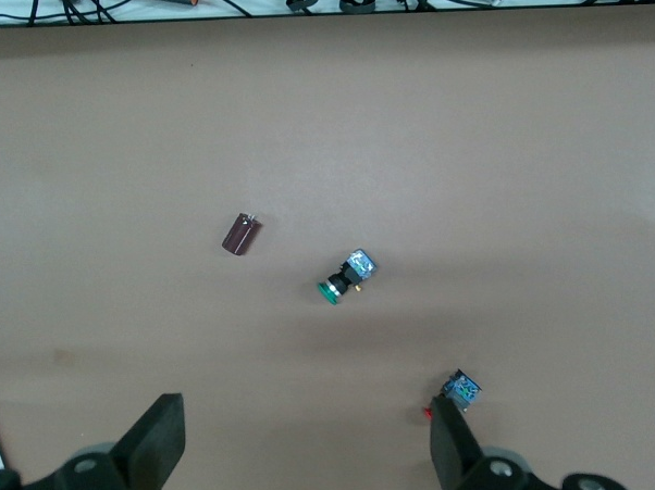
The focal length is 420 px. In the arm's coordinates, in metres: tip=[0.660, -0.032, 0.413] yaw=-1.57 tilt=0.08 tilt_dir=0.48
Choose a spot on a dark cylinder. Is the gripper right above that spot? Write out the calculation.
Dark cylinder: at (245, 228)
Where the gripper would land: (338, 283)
Offset right in the image ~ -0.121 m
Offset up in the image ~ 0.074 m
Image right, in the arm's axes = (cos(yaw), sin(yaw)) = (cos(-1.57), sin(-1.57)) = (0.001, -1.000)
Image up, in the arm's axes = (-sin(yaw), cos(yaw)) = (1.000, 0.001)
Move = offset right * image right + offset up * image up = -0.121 * (0.001, -1.000) + 0.074 * (1.000, 0.001) = (0.074, 0.121) m
Target = tip + move = (0.660, -0.032) + (0.074, 0.121) = (0.734, 0.089) m
Length of the move = sqrt(0.074**2 + 0.121**2) = 0.142 m
Lined up (within 0.02 m)? 0.142 >= 0.02, so no
